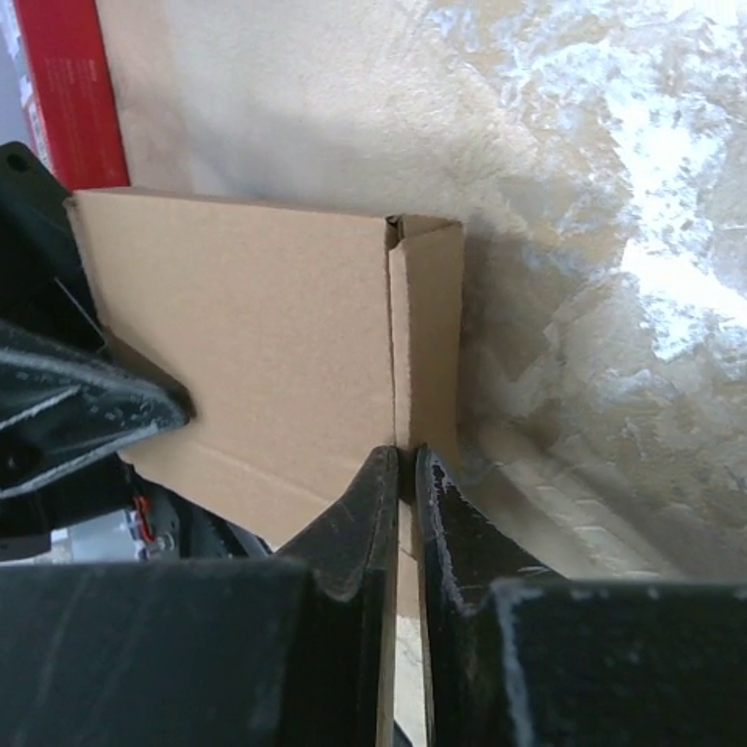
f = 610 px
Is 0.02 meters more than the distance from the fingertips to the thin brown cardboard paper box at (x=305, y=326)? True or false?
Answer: false
